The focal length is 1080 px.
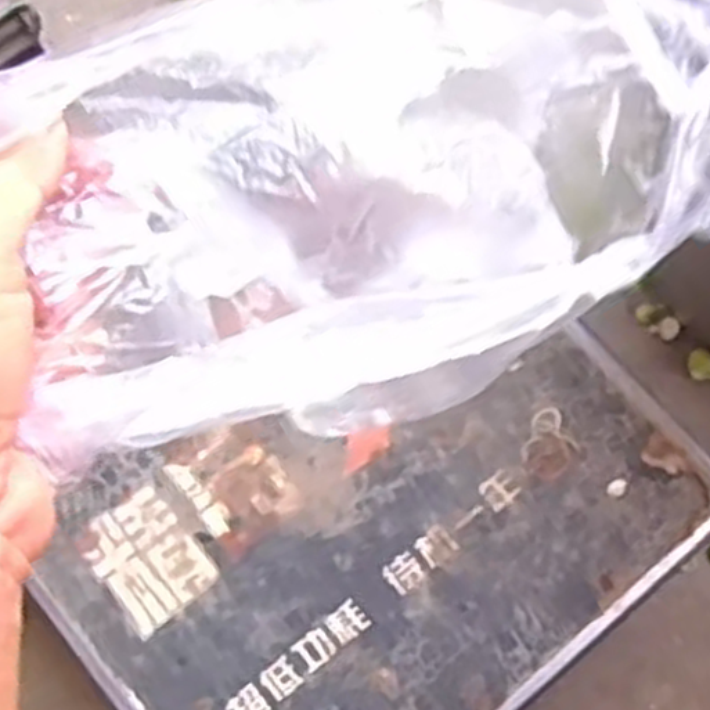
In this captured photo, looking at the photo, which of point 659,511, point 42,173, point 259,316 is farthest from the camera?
point 659,511

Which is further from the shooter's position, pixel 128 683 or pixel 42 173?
pixel 128 683

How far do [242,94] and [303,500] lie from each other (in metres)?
0.331

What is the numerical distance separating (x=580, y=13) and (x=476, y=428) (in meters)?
0.279

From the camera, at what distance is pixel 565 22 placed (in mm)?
333

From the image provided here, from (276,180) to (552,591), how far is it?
1.106 ft

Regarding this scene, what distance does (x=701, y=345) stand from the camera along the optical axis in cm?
66.0

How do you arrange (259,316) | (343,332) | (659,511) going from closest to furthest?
(343,332) → (259,316) → (659,511)

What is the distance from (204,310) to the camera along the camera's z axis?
0.331 meters

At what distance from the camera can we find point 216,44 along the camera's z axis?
0.283 m

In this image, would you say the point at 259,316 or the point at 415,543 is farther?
the point at 415,543

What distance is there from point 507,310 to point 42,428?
0.130 m

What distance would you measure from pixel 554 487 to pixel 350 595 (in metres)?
0.120

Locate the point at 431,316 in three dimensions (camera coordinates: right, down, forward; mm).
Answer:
(21, -11, 299)

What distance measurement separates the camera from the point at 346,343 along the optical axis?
292 mm

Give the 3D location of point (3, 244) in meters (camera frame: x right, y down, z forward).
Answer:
(-0.076, -0.024, 0.246)

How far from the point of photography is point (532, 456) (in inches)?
22.16

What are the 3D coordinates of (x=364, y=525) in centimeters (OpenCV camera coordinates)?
(0.5, 8.9, 56.4)

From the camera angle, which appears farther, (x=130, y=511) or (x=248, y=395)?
(x=130, y=511)

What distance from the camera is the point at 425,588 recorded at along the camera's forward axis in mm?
551

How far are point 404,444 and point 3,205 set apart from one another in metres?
0.351

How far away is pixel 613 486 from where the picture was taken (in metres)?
0.551

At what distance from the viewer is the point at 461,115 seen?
0.948ft
